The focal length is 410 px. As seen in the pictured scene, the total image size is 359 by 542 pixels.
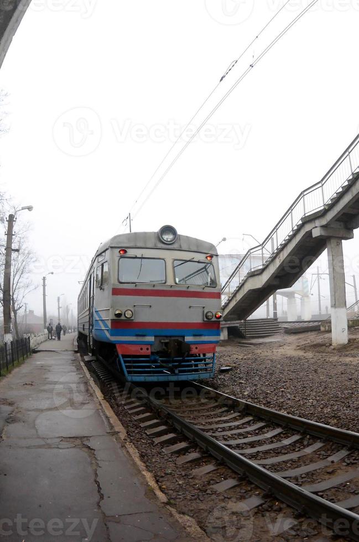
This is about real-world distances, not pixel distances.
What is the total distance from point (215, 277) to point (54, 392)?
450cm

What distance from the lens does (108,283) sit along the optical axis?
8.91m

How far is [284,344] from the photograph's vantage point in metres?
18.8

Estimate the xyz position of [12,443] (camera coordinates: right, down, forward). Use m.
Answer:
(-2.23, 2.30, 5.40)

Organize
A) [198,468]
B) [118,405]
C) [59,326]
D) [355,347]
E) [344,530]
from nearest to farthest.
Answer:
[344,530]
[198,468]
[118,405]
[355,347]
[59,326]

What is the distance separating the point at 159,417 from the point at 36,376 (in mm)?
5860

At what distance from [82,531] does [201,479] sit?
171 cm

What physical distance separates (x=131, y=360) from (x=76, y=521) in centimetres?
499

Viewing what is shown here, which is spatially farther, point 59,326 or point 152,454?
point 59,326

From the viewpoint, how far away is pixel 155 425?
677 cm

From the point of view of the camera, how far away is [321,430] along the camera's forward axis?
219 inches

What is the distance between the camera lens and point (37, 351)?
70.3 feet

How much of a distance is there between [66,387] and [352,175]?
1092cm

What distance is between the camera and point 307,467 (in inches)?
185

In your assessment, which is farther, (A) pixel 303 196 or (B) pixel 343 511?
(A) pixel 303 196

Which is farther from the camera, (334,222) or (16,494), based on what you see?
(334,222)

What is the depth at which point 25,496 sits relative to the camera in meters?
3.88

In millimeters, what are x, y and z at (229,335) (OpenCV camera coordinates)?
(2835, 3669, 23094)

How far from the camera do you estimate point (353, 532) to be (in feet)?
10.4

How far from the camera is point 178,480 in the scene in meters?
4.62

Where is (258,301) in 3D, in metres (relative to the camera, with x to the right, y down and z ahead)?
(4.02, 1.57, 20.78)

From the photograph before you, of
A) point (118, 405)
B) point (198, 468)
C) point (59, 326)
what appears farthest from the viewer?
point (59, 326)

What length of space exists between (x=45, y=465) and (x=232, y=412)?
3.61 m
